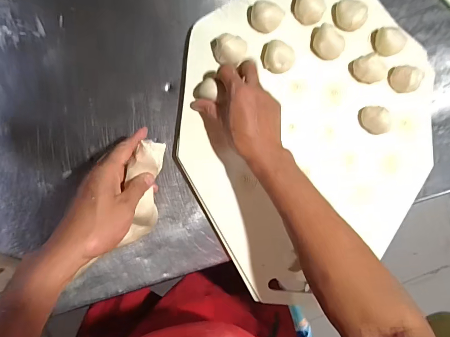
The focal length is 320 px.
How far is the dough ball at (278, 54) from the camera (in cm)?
48.5
